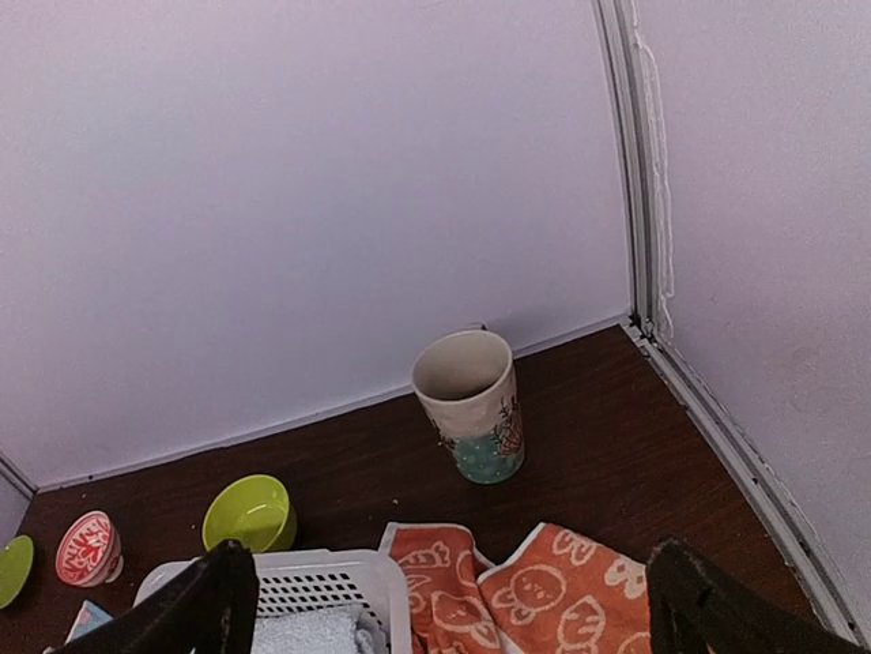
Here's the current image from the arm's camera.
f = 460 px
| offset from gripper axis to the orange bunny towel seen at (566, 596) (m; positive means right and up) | [0.099, -0.244] |
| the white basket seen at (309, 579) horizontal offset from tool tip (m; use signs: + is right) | -0.108 |
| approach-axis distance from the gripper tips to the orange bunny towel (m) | 0.144 |
